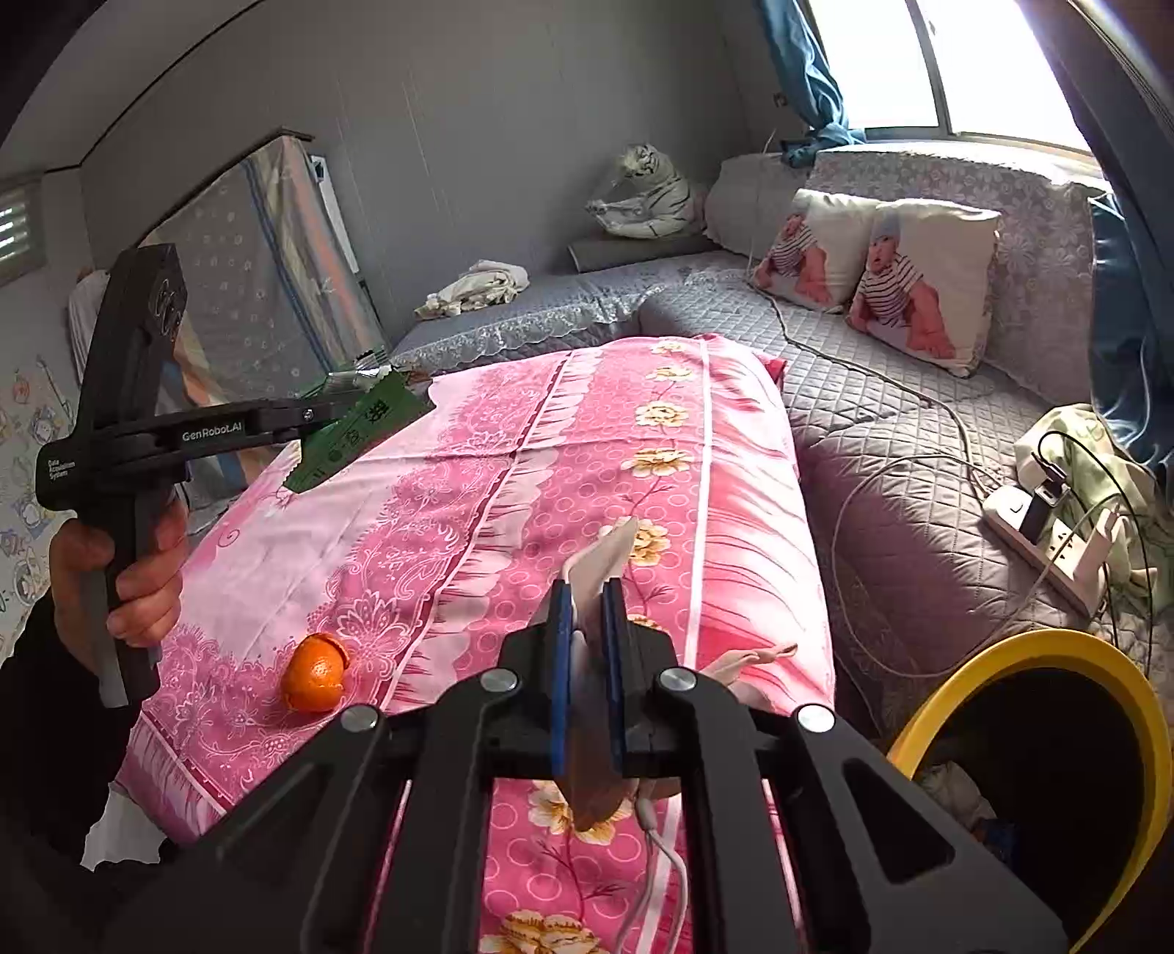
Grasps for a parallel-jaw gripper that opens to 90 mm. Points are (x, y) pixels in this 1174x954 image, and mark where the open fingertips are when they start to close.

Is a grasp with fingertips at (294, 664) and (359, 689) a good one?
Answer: Yes

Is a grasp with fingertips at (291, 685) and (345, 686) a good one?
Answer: Yes

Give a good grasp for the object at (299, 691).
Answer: [[318, 716], [335, 636]]

